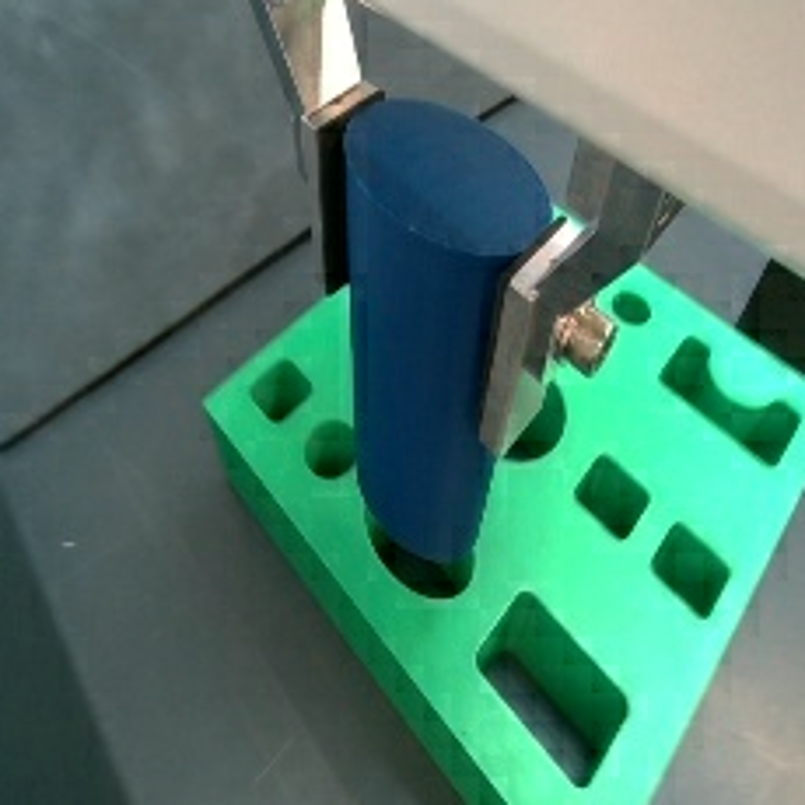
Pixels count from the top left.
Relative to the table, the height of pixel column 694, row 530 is 4.8 cm.
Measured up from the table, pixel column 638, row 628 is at 4.9 cm.
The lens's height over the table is 25.8 cm.
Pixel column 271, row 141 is 4.7 cm above the table.
